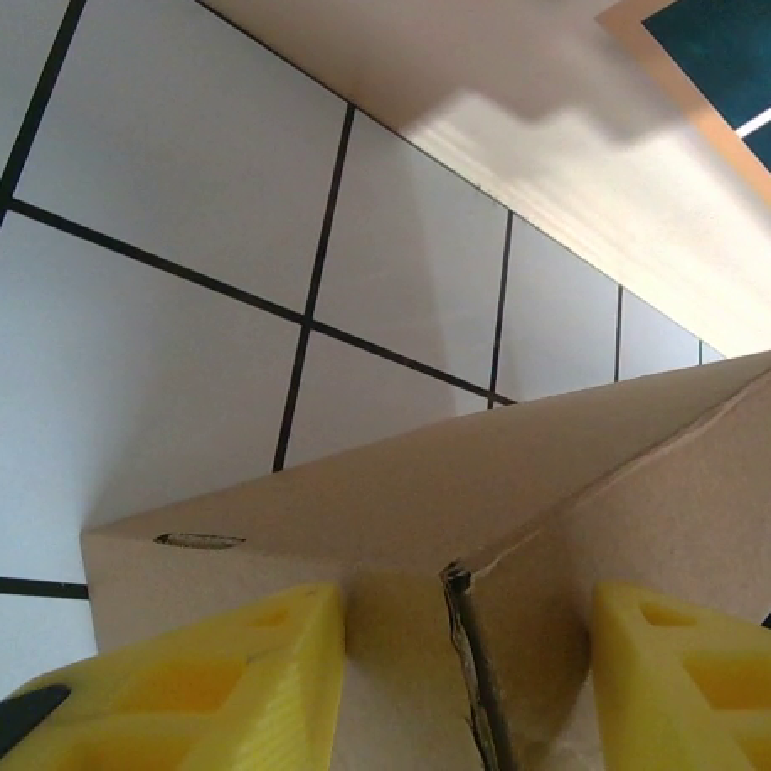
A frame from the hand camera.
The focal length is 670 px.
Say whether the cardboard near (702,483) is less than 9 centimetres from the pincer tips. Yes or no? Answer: Yes
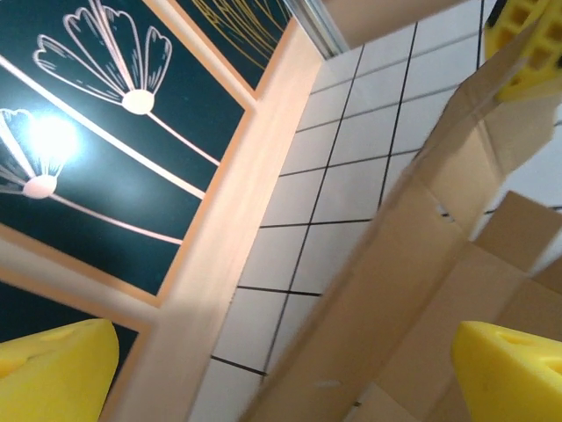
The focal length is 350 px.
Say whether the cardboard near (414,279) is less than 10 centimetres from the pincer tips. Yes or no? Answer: No
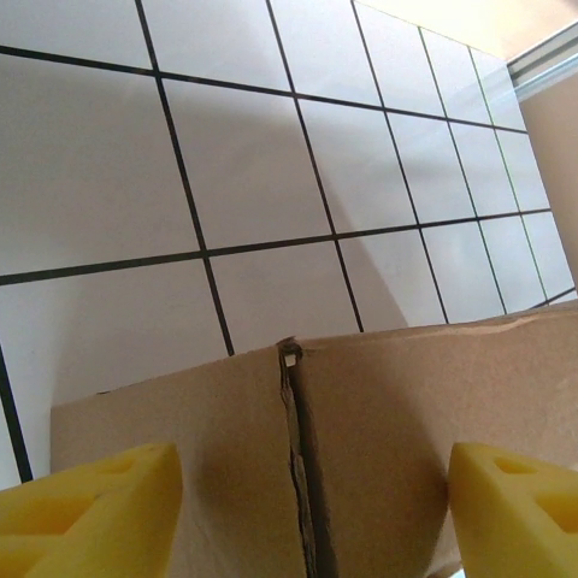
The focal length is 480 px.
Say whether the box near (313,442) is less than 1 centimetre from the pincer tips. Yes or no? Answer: No
